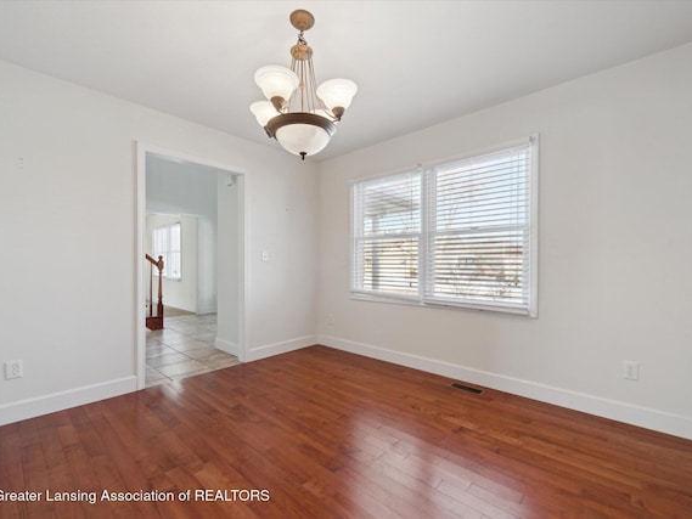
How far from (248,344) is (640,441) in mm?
3527

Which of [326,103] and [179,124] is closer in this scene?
[326,103]

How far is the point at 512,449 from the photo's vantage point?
6.66ft

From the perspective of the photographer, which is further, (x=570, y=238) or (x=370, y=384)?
(x=370, y=384)

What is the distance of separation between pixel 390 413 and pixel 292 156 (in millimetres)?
3365

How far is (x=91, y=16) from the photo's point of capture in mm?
1896

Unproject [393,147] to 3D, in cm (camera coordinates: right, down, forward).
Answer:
(56, -134, 380)

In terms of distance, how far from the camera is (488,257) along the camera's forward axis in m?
3.02

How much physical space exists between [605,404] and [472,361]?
1.01 m

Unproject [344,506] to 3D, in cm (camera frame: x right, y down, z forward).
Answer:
(-1, 120, 155)

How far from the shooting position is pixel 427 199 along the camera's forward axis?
11.4 ft

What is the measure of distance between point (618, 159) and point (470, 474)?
8.04 feet

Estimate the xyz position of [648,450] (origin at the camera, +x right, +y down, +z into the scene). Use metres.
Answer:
(1.90, 1.20, 2.01)

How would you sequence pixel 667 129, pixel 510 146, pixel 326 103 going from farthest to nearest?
pixel 510 146, pixel 667 129, pixel 326 103

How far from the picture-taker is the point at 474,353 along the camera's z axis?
310cm

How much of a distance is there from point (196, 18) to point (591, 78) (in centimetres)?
288

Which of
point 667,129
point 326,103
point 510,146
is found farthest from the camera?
point 510,146

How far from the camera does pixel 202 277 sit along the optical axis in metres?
7.34

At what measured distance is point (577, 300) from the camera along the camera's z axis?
8.42 feet

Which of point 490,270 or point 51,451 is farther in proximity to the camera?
point 490,270

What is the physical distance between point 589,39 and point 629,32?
0.71ft

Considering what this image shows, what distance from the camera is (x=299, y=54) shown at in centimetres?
195

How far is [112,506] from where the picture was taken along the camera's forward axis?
5.04 ft
